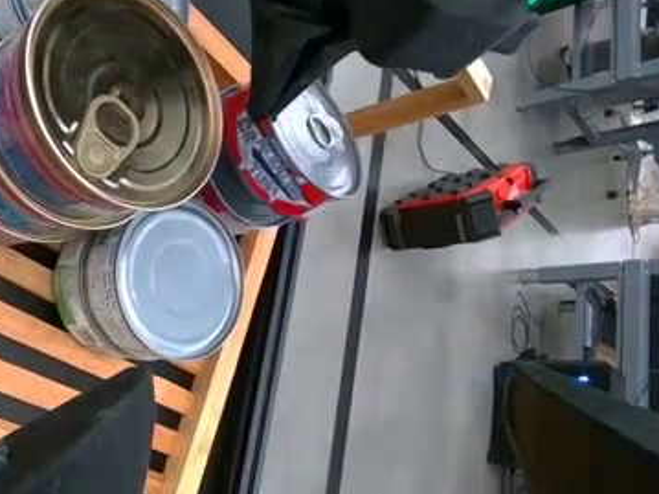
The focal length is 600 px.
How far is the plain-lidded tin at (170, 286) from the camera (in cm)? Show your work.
Actual size ≈ 10.0 cm
Endpoints: (59, 312), (240, 270)
Apparent size = √((240 - 59)² + (312 - 270)²) = 186 px
Distance from the camera = focal length × actual size / apparent size = 600 × 10.0 / 186 = 32.3 cm
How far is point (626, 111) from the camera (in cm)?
326.5
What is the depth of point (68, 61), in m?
0.21
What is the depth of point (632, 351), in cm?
251.6
